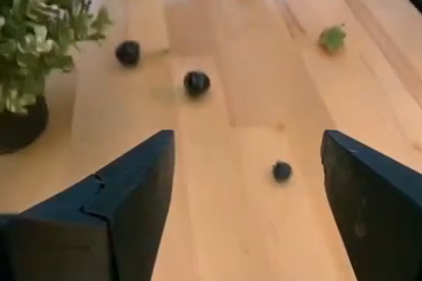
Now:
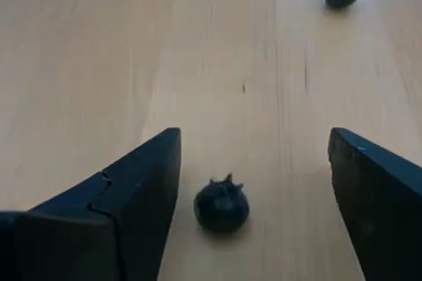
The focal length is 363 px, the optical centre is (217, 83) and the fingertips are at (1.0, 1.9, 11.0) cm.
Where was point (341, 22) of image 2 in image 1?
[284, 190]
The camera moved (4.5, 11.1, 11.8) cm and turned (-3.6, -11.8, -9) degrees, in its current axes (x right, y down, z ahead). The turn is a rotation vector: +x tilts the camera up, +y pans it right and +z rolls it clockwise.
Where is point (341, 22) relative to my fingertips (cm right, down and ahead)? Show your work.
Match in image 1: (284, 190)
Lens distortion: small
Corrected for the turn = (284, 190) rotated by (3.6, 11.8, 9) degrees = (346, 186)
Parallax in y = 186 - 22 = 164 px
Pixels from centre = 186 - 83 = 103 px
Depth = (focal length · move down - pixels from centre · move ahead) / parallax = (363 · 11.1 - 103 · 11.8) / 164 = (4029.3 - 1215.4) / 164 = 2813.9 / 164 = 17.2 cm
Right of the camera = (x - centre x) · depth / focal length = (341 - 217) · 17.2 / 363 = 5.9 cm
Down from the camera = (y - centre y) · depth / focal length = (22 - 83) · 17.2 / 363 = -2.9 cm
From the fingertips = (right, down, depth) - fingertips = (5.9, -2.9, 17.2) - (1.0, 1.9, 11.0) = (4.9, -4.8, 6.2) cm
Would the fingertips close on that exact spot? no
